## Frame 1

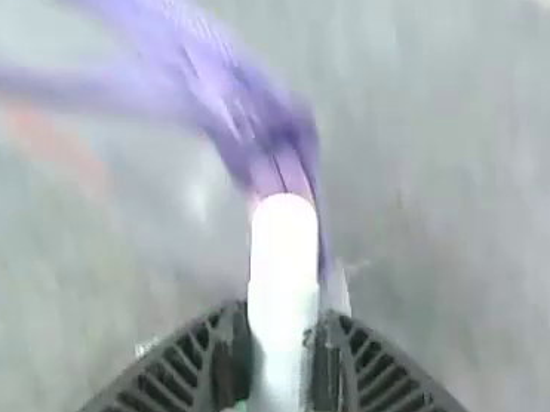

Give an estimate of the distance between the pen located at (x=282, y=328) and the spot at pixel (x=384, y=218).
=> 249 millimetres.
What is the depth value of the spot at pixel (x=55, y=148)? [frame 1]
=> 408 millimetres.
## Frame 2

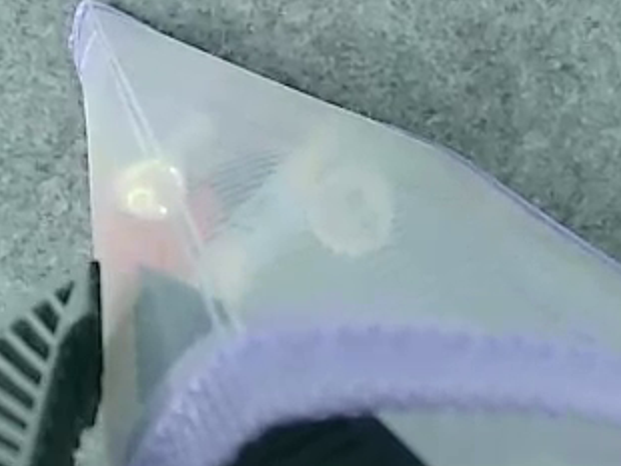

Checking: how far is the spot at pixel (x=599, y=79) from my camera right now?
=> 323 millimetres.
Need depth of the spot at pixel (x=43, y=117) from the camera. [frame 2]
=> 266 millimetres.
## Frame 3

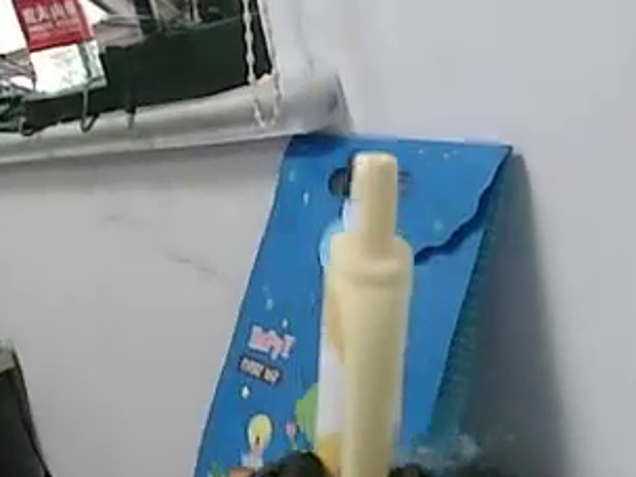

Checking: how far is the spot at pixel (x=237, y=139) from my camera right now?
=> 692 millimetres.
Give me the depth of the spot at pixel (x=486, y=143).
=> 538 millimetres.
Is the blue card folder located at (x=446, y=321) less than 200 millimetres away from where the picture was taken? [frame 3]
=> No.
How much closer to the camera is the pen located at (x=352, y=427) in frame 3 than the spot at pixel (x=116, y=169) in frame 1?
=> 273 millimetres.
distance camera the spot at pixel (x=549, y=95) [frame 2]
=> 318 millimetres.
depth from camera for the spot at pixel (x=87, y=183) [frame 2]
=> 273 millimetres.
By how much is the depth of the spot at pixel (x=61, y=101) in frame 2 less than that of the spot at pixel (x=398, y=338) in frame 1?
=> 62 millimetres.
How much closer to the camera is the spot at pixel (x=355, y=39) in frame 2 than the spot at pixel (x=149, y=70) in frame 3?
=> 494 millimetres.
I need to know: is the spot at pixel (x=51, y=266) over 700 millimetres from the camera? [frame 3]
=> Yes.
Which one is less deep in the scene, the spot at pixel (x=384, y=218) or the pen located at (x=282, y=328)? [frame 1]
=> The pen located at (x=282, y=328).
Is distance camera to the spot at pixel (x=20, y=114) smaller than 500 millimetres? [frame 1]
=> Yes.
